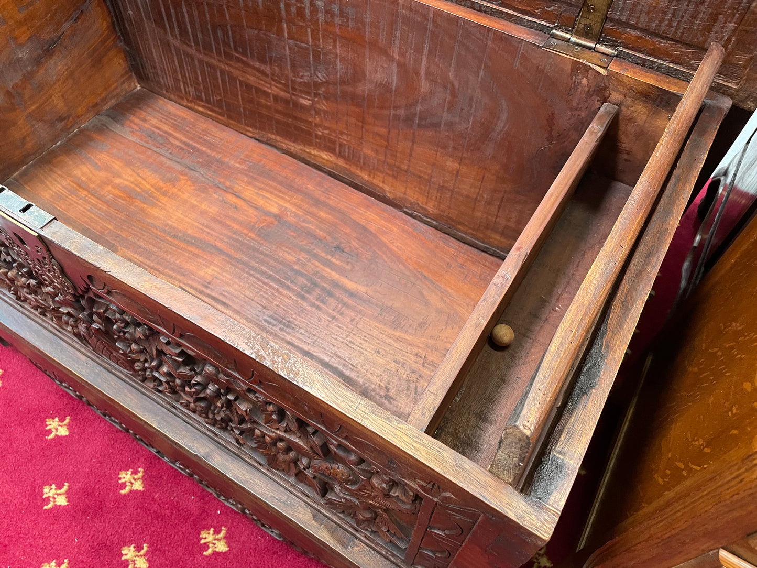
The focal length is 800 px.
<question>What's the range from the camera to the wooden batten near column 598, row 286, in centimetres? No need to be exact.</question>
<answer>Around 62 centimeters.</answer>
